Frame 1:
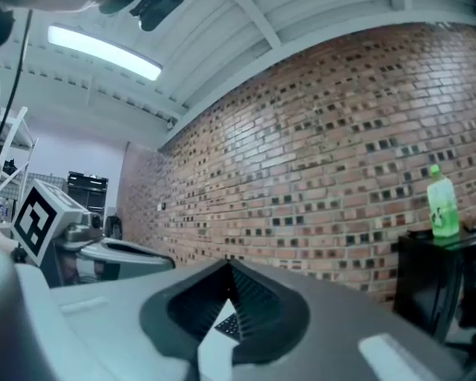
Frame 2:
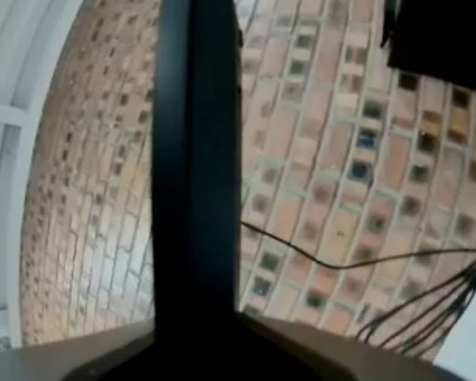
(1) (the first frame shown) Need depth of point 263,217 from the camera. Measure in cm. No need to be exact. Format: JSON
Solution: {"answer_cm": 85}
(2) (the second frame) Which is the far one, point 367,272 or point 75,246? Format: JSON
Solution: {"answer": "point 75,246"}
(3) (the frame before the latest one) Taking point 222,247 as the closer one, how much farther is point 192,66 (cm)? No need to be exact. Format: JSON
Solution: {"answer_cm": 36}
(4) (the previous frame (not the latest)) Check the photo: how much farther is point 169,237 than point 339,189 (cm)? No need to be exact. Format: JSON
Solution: {"answer_cm": 89}
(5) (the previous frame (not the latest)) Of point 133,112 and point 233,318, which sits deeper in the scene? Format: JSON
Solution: {"answer": "point 133,112"}
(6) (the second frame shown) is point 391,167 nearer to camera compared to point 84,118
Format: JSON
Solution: {"answer": true}
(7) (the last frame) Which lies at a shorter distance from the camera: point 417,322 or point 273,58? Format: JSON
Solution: {"answer": "point 417,322"}
